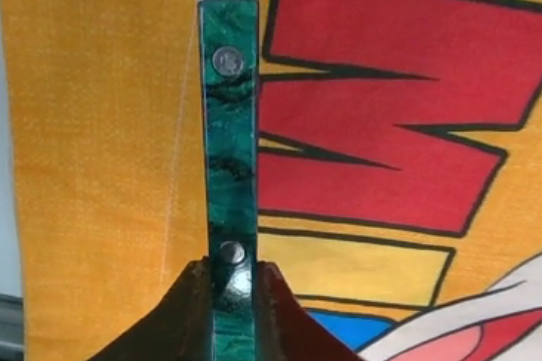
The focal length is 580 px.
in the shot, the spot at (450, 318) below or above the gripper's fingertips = below
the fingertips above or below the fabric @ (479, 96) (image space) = below
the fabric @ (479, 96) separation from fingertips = 8.2 cm
